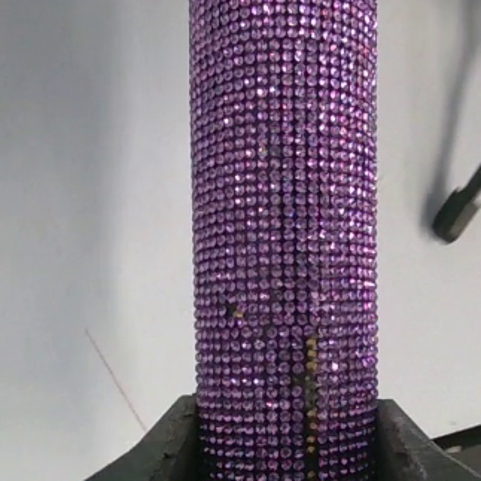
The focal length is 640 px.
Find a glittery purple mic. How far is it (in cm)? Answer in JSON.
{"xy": [280, 32], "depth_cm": 12.2}
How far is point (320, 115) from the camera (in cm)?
12.3
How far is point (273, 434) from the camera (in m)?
0.119
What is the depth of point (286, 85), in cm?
12.2
